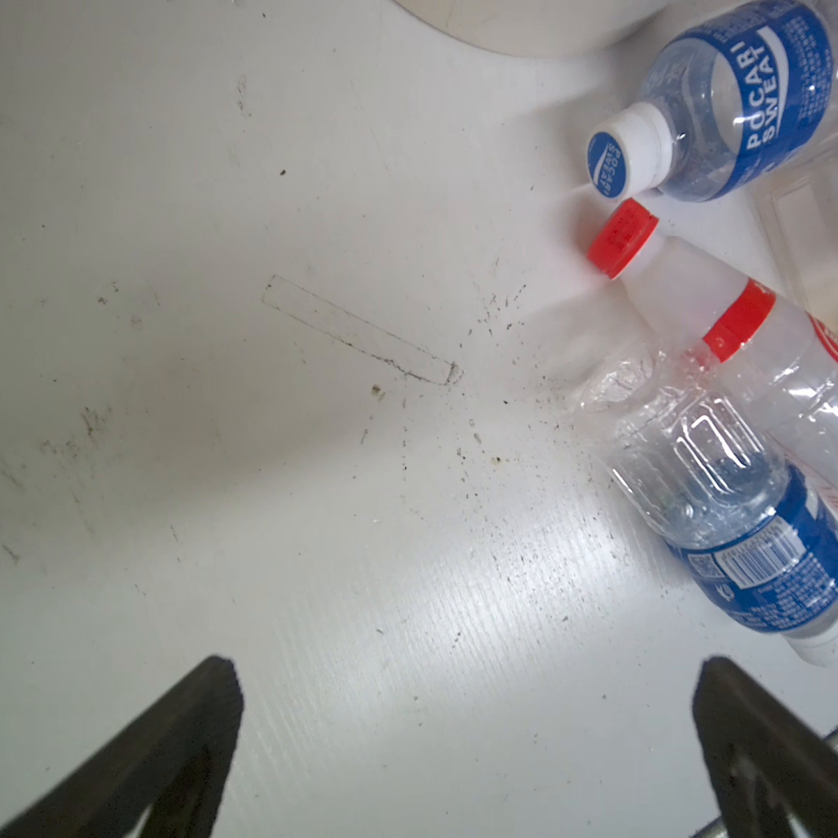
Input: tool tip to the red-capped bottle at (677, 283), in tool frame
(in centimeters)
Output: To get to the red-capped bottle at (677, 283): 9 cm to the right, 5 cm up and 14 cm forward.
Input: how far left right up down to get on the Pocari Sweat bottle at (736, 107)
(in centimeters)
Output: Translate 10 cm to the right and 11 cm up.
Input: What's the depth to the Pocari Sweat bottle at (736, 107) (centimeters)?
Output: Looks like 18 cm.
